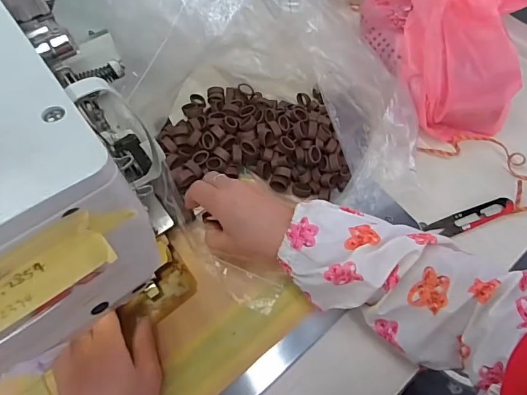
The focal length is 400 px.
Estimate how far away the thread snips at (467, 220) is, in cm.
45.0
